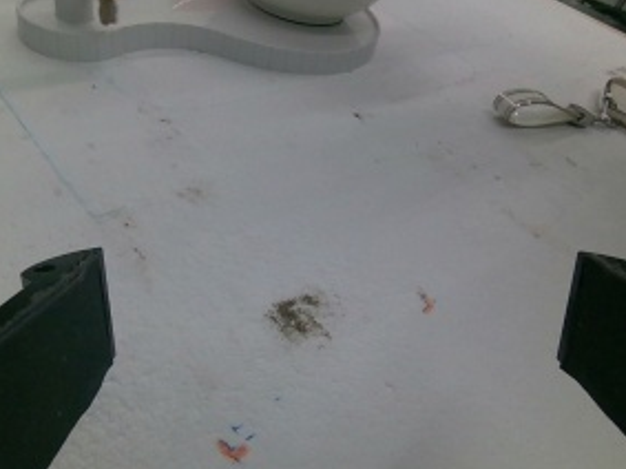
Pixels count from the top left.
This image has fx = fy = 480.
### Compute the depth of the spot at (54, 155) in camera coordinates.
Close to 0.201 m.

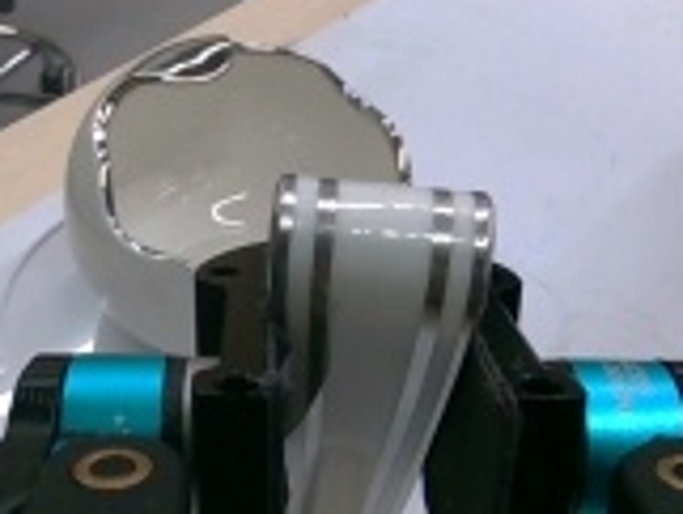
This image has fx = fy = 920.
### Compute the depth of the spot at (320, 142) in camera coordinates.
Close to 0.396 m.

